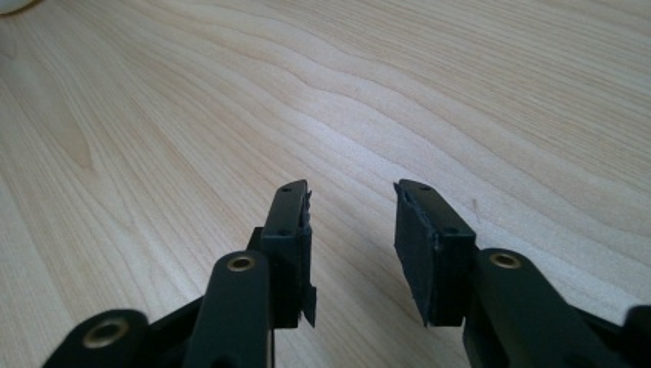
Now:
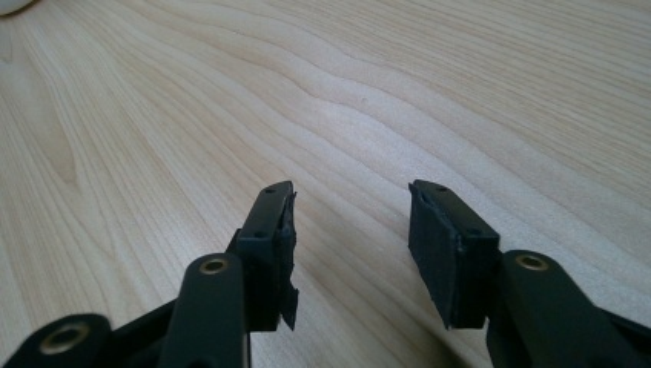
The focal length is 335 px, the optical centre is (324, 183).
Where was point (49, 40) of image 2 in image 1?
[54, 38]
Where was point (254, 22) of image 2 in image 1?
[254, 22]
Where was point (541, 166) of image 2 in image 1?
[509, 142]
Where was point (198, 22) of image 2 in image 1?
[201, 21]
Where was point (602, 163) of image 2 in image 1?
[558, 138]
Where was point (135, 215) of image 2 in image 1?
[152, 193]
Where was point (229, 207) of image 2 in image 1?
[240, 183]
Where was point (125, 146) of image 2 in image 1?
[137, 133]
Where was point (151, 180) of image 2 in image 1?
[165, 162]
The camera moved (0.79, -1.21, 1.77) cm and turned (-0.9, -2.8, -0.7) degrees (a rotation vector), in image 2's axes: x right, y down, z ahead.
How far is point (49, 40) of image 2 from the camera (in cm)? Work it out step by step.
In image 1: (54, 38)
Lens distortion: small
Corrected for the turn = (54, 38) rotated by (0.9, 2.8, 0.7) degrees = (80, 34)
Disparity in x = 80 − 49 = 31 px
Pixels from centre = 80 − 324 = -244 px
Depth = (focal length × move right − pixels from centre × move ahead) ÷ disparity = (335 × 0.79 − (-244) × 1.77) ÷ 31 = (264.65 − (-431.88)) ÷ 31 = 696.53 ÷ 31 = 22.5 cm
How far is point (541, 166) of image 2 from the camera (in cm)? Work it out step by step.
In image 1: (509, 142)
Lens distortion: small
Corrected for the turn = (509, 142) rotated by (0.9, 2.8, 0.7) degrees = (532, 138)
Disparity in y = 138 − 166 = -28 px
Pixels from centre = 138 − 183 = -45 px
Depth = (focal length × move down − pixels from centre × move ahead) ÷ disparity = (335 × (-1.21) − (-45) × 1.77) ÷ (-28) = (-405.35 − (-79.65)) ÷ (-28) = -325.7 ÷ (-28) = 11.6 cm
